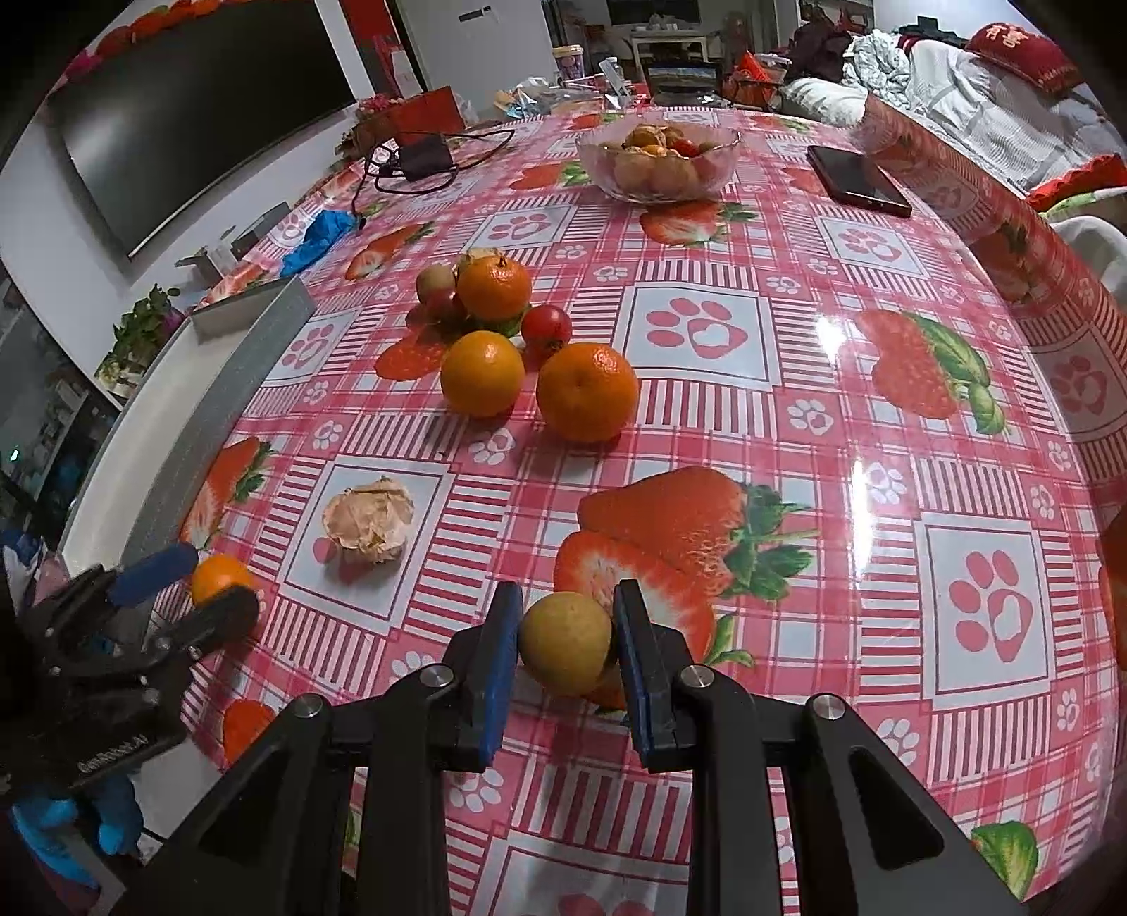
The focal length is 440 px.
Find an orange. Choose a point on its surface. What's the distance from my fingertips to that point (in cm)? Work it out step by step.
Where the fingertips would meet: at (571, 601), depth ≈ 12.9 cm
Orange: at (589, 386), depth ≈ 14.1 cm
Ahead = object depth - fingertip depth = 14.1 - 12.9 = 1.2 cm
Right of the fingertips ≈ 0.6 cm
Down from the fingertips ≈ -6.8 cm
Straight-line distance = √(ahead² + right² + down²) = √(1.2² + 0.6² + (-6.8)²) = 6.9 cm
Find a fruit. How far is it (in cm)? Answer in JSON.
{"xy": [565, 631], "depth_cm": 9.8}
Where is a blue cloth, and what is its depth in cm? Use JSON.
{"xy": [330, 224], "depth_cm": 35.2}
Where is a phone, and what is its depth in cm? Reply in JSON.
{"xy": [854, 180], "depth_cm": 25.2}
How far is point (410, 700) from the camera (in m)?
0.066
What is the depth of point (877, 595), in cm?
11.2
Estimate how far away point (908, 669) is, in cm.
9.7
